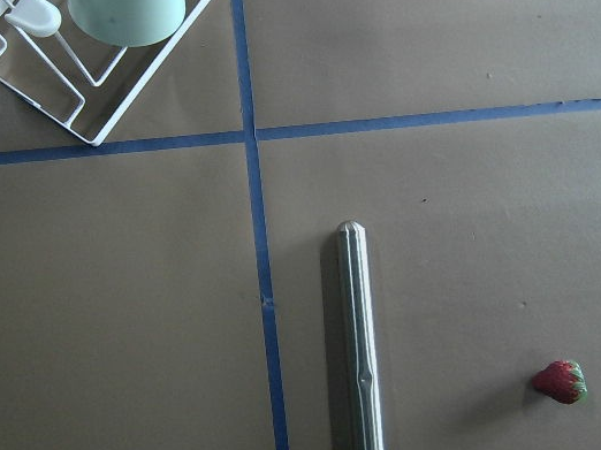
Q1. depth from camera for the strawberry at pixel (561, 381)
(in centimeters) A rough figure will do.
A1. About 40 cm

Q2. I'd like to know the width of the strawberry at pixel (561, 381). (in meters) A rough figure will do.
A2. About 0.03 m

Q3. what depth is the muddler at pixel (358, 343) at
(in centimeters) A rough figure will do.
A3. About 40 cm

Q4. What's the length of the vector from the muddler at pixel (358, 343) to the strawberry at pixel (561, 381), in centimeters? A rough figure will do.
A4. About 15 cm

